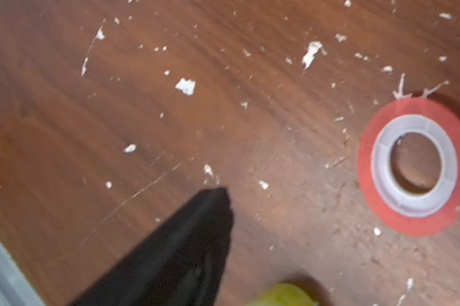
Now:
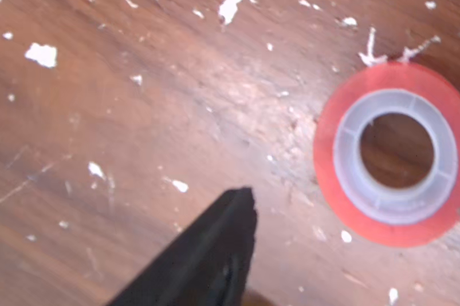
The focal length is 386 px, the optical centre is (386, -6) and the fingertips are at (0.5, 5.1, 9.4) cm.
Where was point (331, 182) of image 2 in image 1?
[368, 183]
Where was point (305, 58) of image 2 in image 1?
[356, 94]
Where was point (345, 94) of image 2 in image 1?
[381, 118]
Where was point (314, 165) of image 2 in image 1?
[357, 172]
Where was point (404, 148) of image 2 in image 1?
[422, 164]
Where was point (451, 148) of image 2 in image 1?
[453, 161]
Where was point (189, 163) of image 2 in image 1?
[271, 168]
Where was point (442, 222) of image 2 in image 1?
[445, 218]
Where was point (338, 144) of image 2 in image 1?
[374, 155]
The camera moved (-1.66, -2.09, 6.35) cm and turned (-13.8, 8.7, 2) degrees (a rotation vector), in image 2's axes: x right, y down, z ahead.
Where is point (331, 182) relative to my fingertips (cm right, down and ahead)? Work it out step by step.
In image 1: (368, 183)
Lens distortion: small
Corrected for the turn = (368, 183) rotated by (13.8, -8.7, -2) degrees = (317, 82)
Disparity in y = 82 - 182 = -100 px
Pixels from centre = 82 - (-6) = 88 px
Depth = (focal length × move down - pixels from centre × move ahead) / disparity = (386 × (-2.09) - 88 × 6.35) / (-100) = (-806.74 - 558.8) / (-100) = -1365.54 / (-100) = 13.7 cm
Right of the camera ≈ -2.0 cm
Down from the camera ≈ 6.3 cm
Offset = (right, down, depth) - fingertips = (-2.0, 6.3, 13.7) - (0.5, 5.1, 9.4) = (-2.5, 1.2, 4.3) cm
Would the fingertips close on that exact spot? no
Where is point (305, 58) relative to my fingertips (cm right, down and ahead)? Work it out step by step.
In image 1: (356, 94)
Lens distortion: small, but non-square pixels can throw off triangulation
Depth by eye ≈ 13.9 cm
Right of the camera = (x - centre x) × depth / focal length = (305 - 386) × 13.9 / 386 = -2.9 cm
Down from the camera = (y - centre y) × depth / focal length = (58 - (-6)) × 13.9 / 386 = 2.3 cm
Offset = (right, down, depth) - fingertips = (-2.9, 2.3, 13.9) - (0.5, 5.1, 9.4) = (-3.4, -2.8, 4.5) cm
Would the fingertips close on that exact spot? no
